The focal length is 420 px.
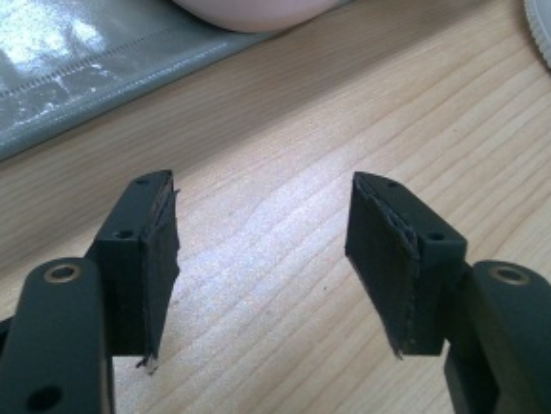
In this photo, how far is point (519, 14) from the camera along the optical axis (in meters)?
0.270

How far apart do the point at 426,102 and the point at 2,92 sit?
193mm

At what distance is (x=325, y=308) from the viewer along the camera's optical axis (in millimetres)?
148

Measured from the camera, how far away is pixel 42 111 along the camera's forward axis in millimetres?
158

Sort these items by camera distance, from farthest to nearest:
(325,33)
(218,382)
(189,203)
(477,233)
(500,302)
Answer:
(325,33)
(477,233)
(189,203)
(218,382)
(500,302)

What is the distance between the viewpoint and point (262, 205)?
0.163m

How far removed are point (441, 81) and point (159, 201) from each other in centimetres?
18.3

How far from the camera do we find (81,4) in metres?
0.193

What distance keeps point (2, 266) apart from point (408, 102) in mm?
189

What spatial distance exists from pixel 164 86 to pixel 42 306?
140 mm

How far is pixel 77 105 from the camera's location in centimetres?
16.3

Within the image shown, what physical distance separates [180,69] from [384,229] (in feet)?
0.434

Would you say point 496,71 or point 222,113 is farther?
point 496,71

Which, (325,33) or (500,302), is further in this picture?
(325,33)

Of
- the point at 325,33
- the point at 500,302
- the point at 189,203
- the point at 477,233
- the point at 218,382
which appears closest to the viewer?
the point at 500,302

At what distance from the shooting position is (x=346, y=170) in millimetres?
181

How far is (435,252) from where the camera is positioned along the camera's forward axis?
79 mm

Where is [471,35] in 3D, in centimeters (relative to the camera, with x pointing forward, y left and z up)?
(24.9, -11.2, 9.8)

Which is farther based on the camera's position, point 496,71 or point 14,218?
point 496,71

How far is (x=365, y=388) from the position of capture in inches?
5.41

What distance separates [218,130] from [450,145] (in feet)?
0.356

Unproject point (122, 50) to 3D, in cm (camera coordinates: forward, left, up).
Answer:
(18.4, 7.0, 7.2)

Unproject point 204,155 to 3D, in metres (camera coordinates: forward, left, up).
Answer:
(0.169, 0.029, 0.021)
